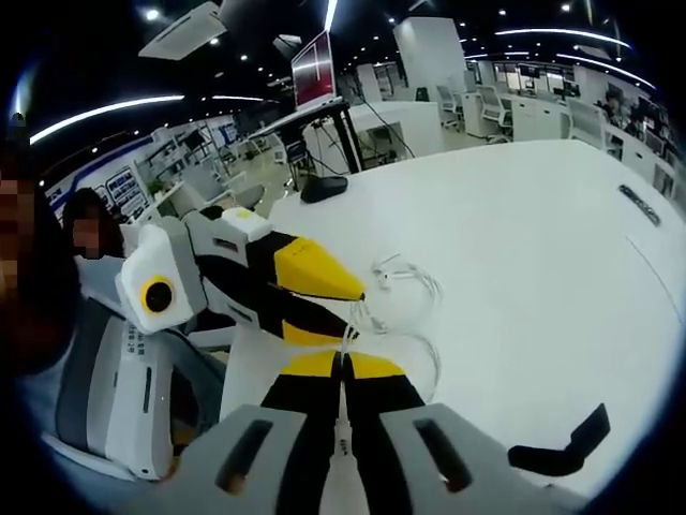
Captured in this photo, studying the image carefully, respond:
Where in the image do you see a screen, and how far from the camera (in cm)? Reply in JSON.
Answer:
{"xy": [313, 63], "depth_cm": 55.4}

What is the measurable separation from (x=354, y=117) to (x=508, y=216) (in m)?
1.849

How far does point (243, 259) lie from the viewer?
0.421ft

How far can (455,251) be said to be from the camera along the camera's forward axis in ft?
0.773

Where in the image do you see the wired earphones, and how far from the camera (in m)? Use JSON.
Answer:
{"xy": [402, 281], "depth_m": 0.227}

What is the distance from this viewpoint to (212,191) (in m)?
1.828

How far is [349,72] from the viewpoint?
13.818 ft

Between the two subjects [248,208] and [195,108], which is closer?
[248,208]

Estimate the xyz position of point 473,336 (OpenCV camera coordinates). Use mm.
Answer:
(109, 67, 157)

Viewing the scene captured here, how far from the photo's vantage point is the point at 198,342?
17.54 inches

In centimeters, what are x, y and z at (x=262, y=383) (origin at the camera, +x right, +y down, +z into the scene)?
(-7.4, 11.9, 17.7)

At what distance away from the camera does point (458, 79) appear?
2.634m

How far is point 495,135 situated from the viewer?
2397 millimetres

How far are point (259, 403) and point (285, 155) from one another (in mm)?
2856

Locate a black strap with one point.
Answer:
(563, 461)

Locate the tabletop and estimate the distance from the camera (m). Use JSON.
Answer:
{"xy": [536, 247], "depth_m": 0.195}

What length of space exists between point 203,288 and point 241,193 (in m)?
2.183

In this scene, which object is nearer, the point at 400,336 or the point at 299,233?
the point at 400,336

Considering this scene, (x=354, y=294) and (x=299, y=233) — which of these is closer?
(x=354, y=294)

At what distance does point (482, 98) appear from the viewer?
2131 millimetres

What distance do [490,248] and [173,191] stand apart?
3959 millimetres
